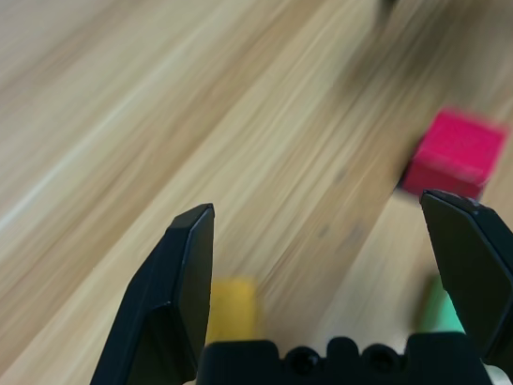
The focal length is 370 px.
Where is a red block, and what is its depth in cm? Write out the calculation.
Pixel: (455, 159)
Edges: (419, 145), (489, 174)
Apparent span = √((489 - 419)² + (174 - 145)²) = 76 px
Actual span ≈ 3.9 cm
Distance from the camera = focal length · actual span / apparent span = 370 · 3.9 / 76 = 19.0 cm
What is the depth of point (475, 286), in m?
0.089
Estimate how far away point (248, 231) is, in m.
0.234
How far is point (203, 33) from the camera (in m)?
0.330
